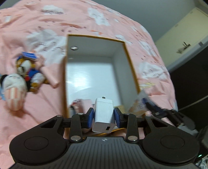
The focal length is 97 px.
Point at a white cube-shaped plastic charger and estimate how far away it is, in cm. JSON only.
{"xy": [103, 115], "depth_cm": 13.2}
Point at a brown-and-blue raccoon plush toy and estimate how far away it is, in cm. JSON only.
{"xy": [29, 73], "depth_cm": 22.5}
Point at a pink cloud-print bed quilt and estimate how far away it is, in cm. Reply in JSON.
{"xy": [32, 23], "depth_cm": 29.5}
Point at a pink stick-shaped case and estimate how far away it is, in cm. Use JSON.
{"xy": [50, 76], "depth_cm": 28.4}
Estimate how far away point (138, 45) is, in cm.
76.8
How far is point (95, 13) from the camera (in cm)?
61.4
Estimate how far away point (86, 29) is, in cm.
45.4
